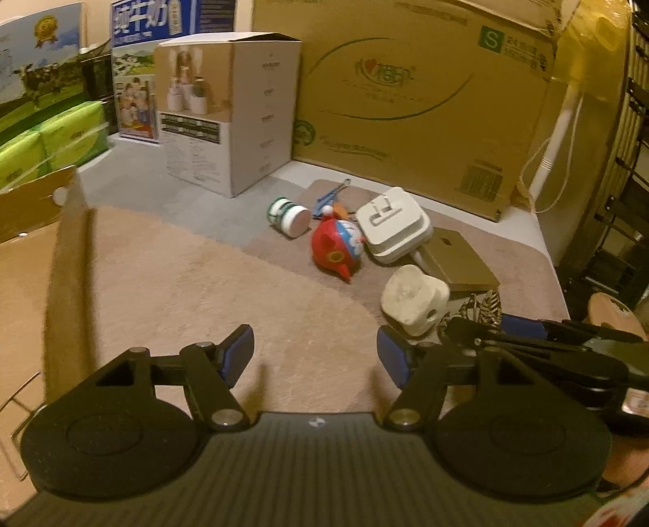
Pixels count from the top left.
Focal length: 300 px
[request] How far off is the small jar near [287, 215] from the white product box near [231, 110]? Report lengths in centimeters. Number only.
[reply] 12.2
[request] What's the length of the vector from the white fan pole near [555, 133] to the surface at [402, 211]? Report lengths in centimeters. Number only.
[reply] 72.1
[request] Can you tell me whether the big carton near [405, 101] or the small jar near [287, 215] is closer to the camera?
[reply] small jar
